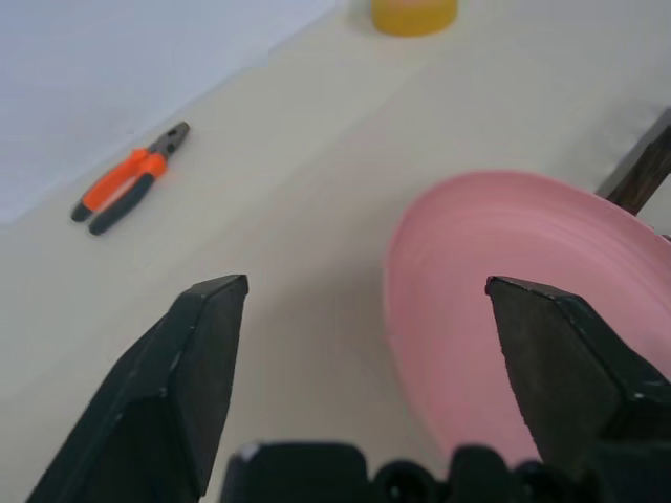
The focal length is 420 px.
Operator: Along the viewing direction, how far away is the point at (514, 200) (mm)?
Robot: 244
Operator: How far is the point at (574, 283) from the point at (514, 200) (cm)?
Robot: 6.0
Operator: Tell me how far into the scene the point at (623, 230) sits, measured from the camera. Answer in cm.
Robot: 23.6
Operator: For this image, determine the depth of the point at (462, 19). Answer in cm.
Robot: 48.2
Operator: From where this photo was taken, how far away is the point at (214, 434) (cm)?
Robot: 7.5
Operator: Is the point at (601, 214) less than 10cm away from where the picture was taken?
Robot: No.
